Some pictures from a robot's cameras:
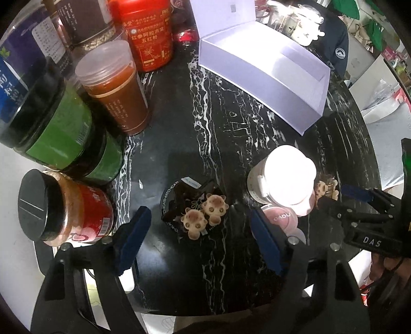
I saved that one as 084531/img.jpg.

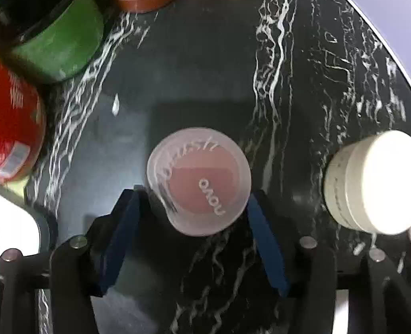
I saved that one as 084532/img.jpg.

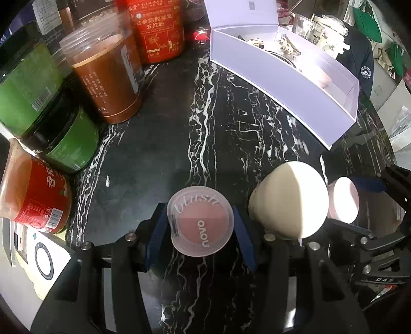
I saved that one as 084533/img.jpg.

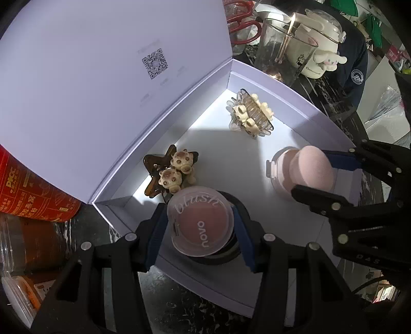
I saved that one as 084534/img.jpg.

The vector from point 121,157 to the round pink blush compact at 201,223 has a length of 8.0cm.
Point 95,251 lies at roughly 6.1cm from the camera.
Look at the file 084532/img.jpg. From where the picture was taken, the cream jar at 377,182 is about 9.3cm away.
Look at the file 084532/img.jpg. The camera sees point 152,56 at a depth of 14.2cm.
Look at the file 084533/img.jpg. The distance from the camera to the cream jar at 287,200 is 8.3cm.
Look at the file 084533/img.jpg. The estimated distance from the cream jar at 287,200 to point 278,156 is 7.8cm.
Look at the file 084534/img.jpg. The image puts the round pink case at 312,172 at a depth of 11.7cm.
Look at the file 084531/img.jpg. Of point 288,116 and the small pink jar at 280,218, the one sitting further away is point 288,116.
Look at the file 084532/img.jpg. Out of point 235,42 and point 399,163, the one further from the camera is point 235,42.
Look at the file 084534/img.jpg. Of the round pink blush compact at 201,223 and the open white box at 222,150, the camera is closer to the round pink blush compact.
